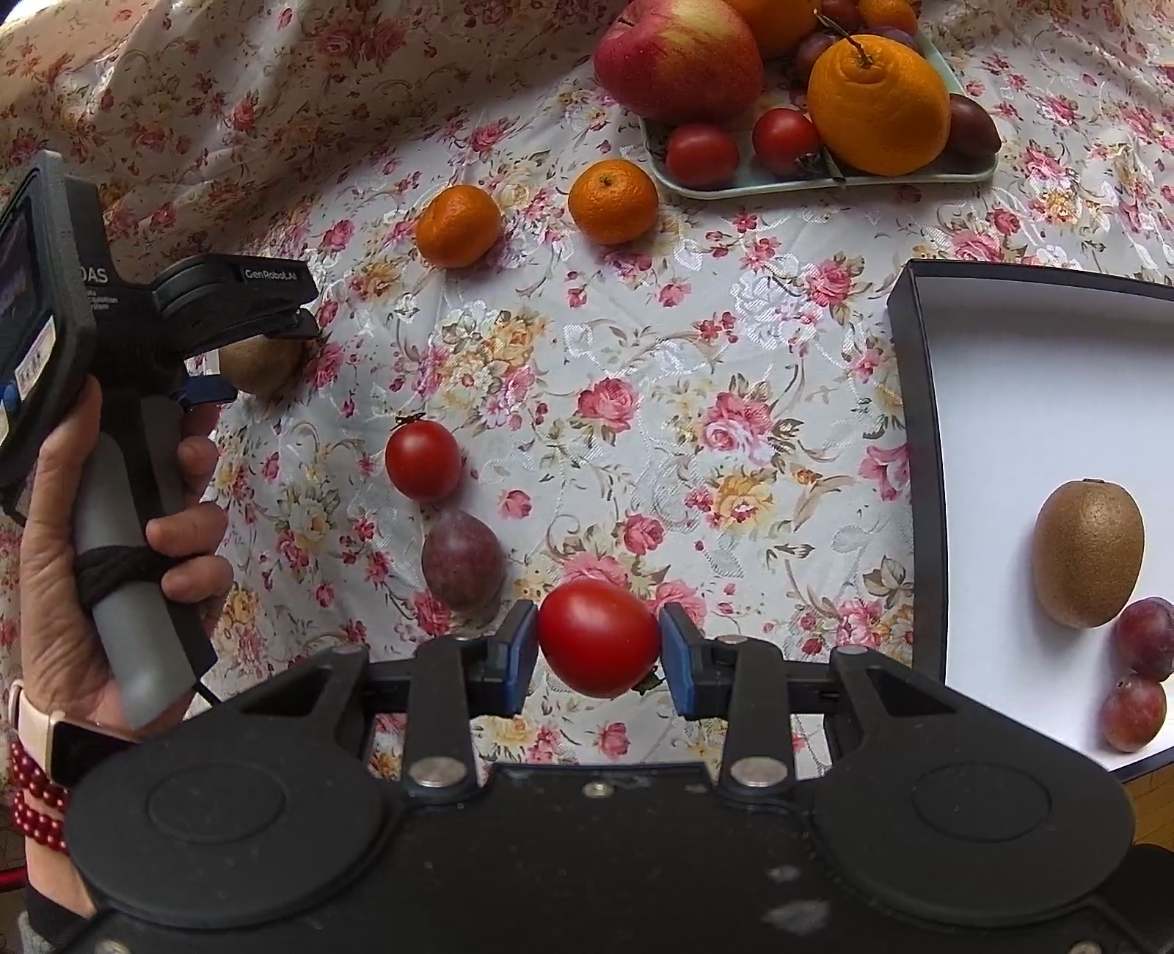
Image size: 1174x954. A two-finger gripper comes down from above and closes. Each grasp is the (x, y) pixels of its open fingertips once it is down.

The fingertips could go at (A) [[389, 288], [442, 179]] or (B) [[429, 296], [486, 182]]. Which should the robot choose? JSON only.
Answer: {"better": "B", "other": "misses"}

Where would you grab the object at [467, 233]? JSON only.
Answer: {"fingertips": [[418, 280], [516, 195]]}

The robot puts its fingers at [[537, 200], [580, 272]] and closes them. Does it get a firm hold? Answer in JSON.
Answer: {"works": false, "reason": "slips"}

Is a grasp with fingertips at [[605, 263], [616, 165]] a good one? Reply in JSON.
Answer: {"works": true}

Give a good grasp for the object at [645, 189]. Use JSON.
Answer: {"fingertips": [[553, 203], [690, 221]]}

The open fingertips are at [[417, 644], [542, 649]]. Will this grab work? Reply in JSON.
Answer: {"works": false, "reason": "misses"}

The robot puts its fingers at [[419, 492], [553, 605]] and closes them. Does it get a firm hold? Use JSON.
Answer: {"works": false, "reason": "blocked"}

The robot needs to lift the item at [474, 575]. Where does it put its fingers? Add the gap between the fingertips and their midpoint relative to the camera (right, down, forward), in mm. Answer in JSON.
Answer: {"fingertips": [[467, 627], [470, 494]], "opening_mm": 58, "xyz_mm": [-58, 34, 230]}

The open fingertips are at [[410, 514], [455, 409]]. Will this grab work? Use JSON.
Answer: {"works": true}

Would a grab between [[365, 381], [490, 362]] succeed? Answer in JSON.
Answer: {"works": false, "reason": "misses"}

